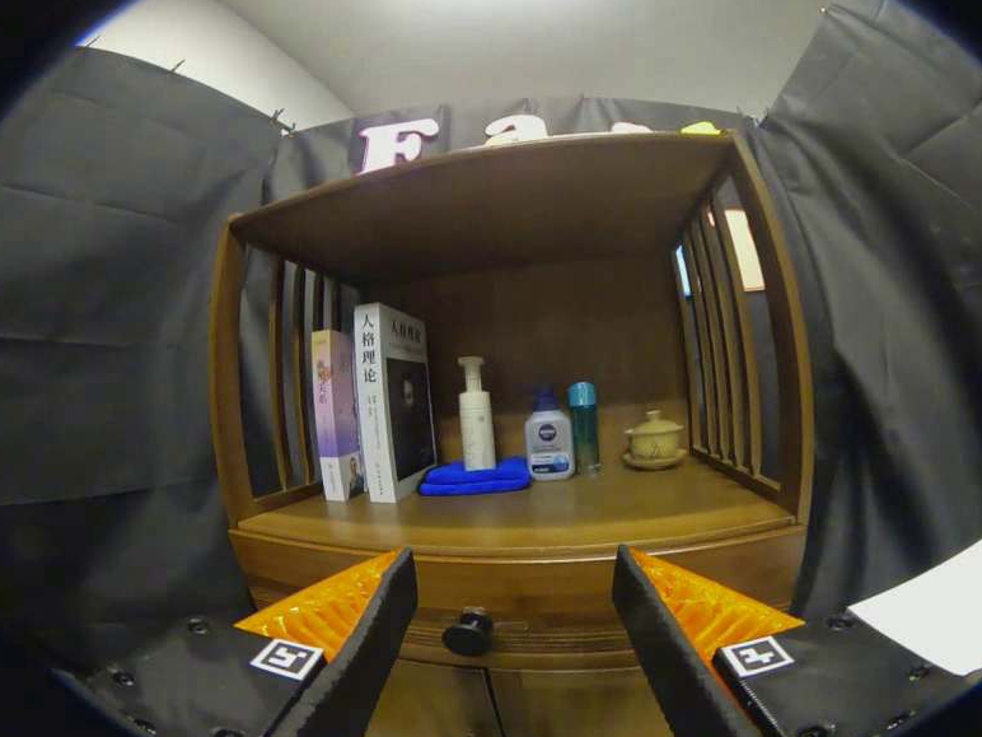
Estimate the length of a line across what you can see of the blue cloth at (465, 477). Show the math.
True size: about 13.1 cm
Edges: (423, 482), (528, 472)
Size in the image = sqrt((528 - 423)^2 + (482 - 472)^2) = 105 px
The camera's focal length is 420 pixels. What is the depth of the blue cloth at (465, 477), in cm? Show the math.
Depth = focal length * true size / size in the image = 420 * 13.1 / 105 = 52.4 cm
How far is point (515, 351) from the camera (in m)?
0.66
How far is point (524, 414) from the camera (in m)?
0.66
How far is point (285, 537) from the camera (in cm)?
33.7
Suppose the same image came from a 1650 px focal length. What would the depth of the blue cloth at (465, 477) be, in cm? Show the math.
Depth = focal length * true size / size in the image = 1650 * 13.1 / 105 = 205.9 cm
